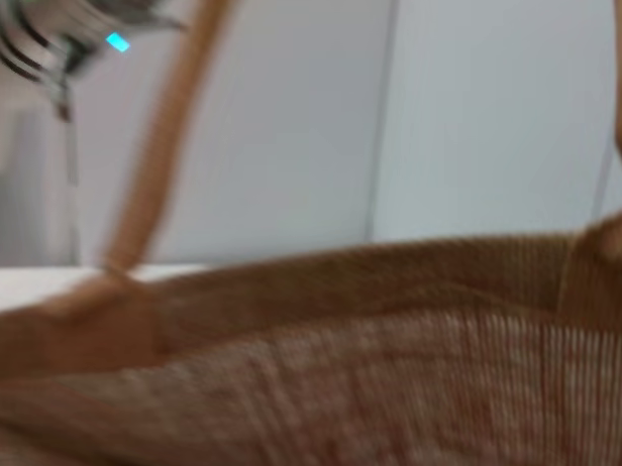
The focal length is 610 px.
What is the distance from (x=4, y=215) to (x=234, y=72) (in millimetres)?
305

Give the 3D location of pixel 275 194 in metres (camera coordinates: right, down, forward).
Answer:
(-0.046, -0.050, 0.778)

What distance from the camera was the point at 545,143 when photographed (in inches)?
20.17

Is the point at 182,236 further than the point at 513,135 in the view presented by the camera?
Yes

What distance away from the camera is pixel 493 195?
0.58 m

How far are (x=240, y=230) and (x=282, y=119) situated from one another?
0.15 m

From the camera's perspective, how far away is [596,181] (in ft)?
1.52

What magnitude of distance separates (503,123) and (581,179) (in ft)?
0.35

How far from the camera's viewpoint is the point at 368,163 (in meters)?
0.81

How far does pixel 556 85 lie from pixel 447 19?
18.9cm

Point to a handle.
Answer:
(168, 144)

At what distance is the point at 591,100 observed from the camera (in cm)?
46.3

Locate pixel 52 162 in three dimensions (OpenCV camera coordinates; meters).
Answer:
(-0.280, -0.076, 0.670)

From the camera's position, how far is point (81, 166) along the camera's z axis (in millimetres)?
679

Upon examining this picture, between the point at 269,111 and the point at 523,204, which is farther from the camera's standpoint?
the point at 269,111

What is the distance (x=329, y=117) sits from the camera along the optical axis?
0.78 metres

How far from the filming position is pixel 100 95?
679 mm
